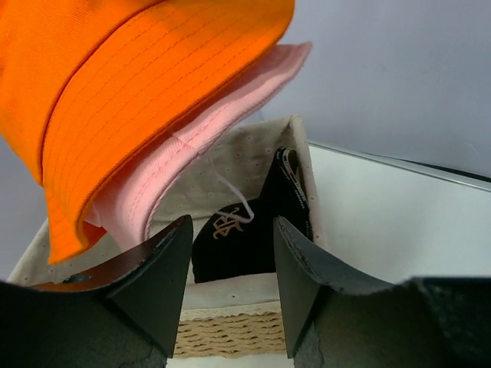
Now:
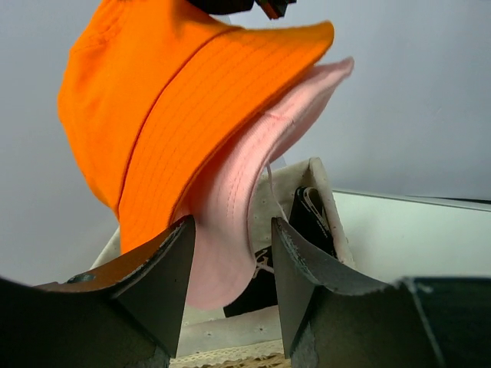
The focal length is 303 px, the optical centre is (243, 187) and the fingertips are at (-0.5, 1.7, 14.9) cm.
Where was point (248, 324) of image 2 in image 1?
[221, 292]
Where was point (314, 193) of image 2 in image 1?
[293, 155]
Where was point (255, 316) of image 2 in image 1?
[228, 284]
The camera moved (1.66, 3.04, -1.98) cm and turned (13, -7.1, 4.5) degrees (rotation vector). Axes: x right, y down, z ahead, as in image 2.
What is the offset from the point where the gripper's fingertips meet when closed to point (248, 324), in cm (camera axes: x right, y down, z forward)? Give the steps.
Same point in image 1: (221, 292)
Lens distortion: small
Without the rotation = (221, 292) rotated by (-13, 7.1, -4.5) degrees = (271, 377)
Shift in y = 377 − 324 = 53 px
Pixels from centre = 377 − 187 = 190 px
Depth = (focal length × move down − pixels from centre × move ahead) / shift = (303 × 3.04 − 190 × (-1.98)) / 53 = (921.12 − (-376.2)) / 53 = 1297.32 / 53 = 24.5 cm
Right of the camera = (x − centre x) × depth / focal length = (248 − 243) × 24.5 / 303 = 0.4 cm
Down from the camera = (y − centre y) × depth / focal length = (324 − 187) × 24.5 / 303 = 11.1 cm
Offset = (right, down, depth) − fingertips = (0.4, 11.1, 24.5) − (-0.5, 1.7, 14.9) = (0.9, 9.4, 9.6) cm
Between the fingers? no
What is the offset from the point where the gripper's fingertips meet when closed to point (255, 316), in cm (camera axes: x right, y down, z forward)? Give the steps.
Same point in image 1: (228, 284)
Lens distortion: small
Without the rotation = (228, 284) rotated by (-13, 7.1, -4.5) degrees = (278, 367)
Shift in y = 367 − 316 = 51 px
Pixels from centre = 367 − 187 = 180 px
Depth = (focal length × move down − pixels from centre × move ahead) / shift = (303 × 3.04 − 180 × (-1.98)) / 51 = (921.12 − (-356.4)) / 51 = 1277.52 / 51 = 25.0 cm
Right of the camera = (x − centre x) × depth / focal length = (255 − 243) × 25.0 / 303 = 1.0 cm
Down from the camera = (y − centre y) × depth / focal length = (316 − 187) × 25.0 / 303 = 10.6 cm
Offset = (right, down, depth) − fingertips = (1.0, 10.6, 25.0) − (-0.5, 1.7, 14.9) = (1.5, 8.9, 10.1) cm
Between the fingers? no
